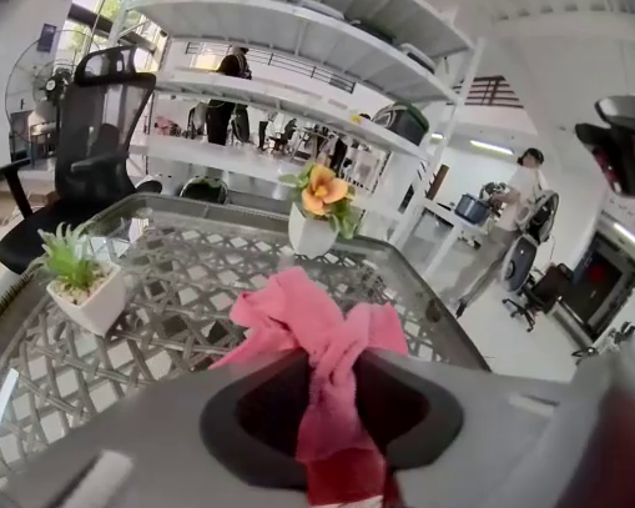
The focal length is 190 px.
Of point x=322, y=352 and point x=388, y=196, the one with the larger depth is point x=388, y=196.
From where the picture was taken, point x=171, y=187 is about 99 centimetres away.
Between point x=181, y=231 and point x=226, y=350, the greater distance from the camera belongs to point x=181, y=231.
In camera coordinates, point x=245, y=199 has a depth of 155 centimetres.
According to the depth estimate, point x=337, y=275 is 31 centimetres from the camera.
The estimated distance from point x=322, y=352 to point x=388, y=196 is 164 centimetres.
